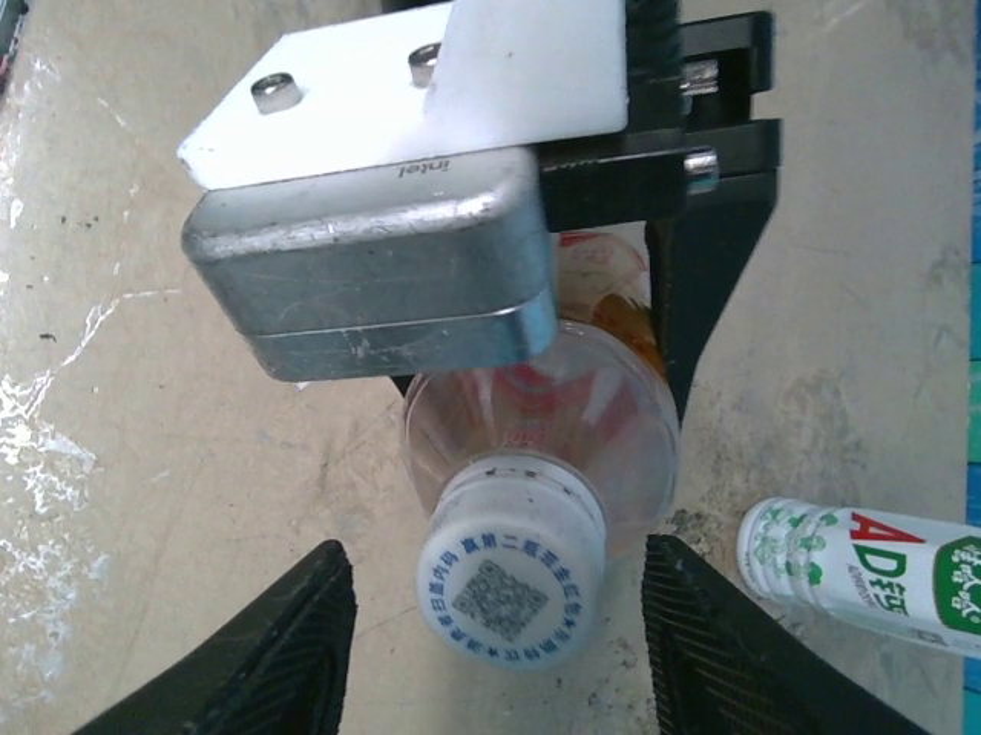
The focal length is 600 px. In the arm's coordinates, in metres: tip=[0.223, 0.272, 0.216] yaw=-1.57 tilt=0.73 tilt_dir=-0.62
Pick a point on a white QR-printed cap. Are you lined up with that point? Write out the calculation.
White QR-printed cap: at (509, 574)
Where the gripper would land if lowered straight down: (500, 568)
Gap right in the image ≈ -0.001 m
Gap up in the image ≈ 0.001 m
Image right, in the arm's axes = (cos(yaw), sin(yaw)) = (cos(-1.57), sin(-1.57)) = (0.001, -1.000)
Image up, in the arm's axes = (-sin(yaw), cos(yaw)) = (1.000, 0.001)
Move = gap right × image right + gap up × image up = -0.001 × (0.001, -1.000) + 0.001 × (1.000, 0.001) = (0.001, 0.001) m
Goal = tip + move = (0.223, 0.272) + (0.001, 0.001) = (0.224, 0.273) m
Distance to move = √(0.001² + 0.001²) = 0.001 m
Lined up (within 0.02 m)? 0.001 < 0.02, so yes
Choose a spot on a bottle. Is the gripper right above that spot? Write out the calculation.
Bottle: at (894, 574)
Where the gripper would land if lowered straight down: (500, 568)
Gap right in the image ≈ 0.277 m
Gap up in the image ≈ -0.056 m
Image right, in the arm's axes = (cos(yaw), sin(yaw)) = (cos(-1.57), sin(-1.57)) = (0.001, -1.000)
Image up, in the arm's axes = (-sin(yaw), cos(yaw)) = (1.000, 0.001)
Move = gap right × image right + gap up × image up = 0.277 × (0.001, -1.000) + (-0.056) × (1.000, 0.001) = (-0.056, -0.277) m
Goal = tip + move = (0.223, 0.272) + (-0.056, -0.277) = (0.167, -0.005) m
Distance to move = √((-0.056)² + (-0.277)²) = 0.283 m
Lined up (within 0.02 m)? 0.283 ≥ 0.02, so no
